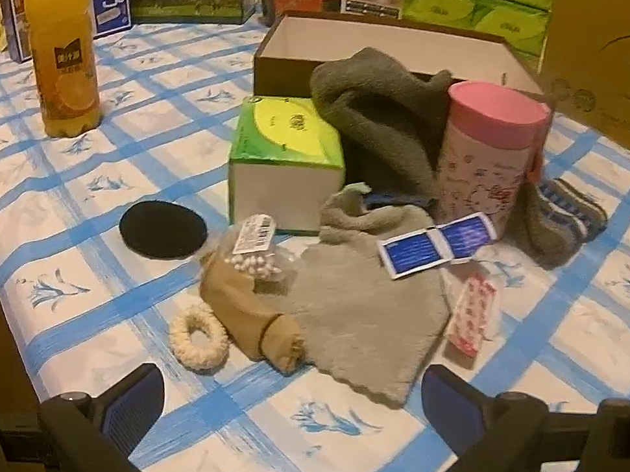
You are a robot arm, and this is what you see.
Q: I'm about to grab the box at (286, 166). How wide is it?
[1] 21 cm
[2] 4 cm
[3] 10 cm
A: 3
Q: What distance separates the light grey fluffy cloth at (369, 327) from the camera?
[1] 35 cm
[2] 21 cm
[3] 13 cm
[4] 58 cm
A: 1
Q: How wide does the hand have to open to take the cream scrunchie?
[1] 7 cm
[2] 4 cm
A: 2
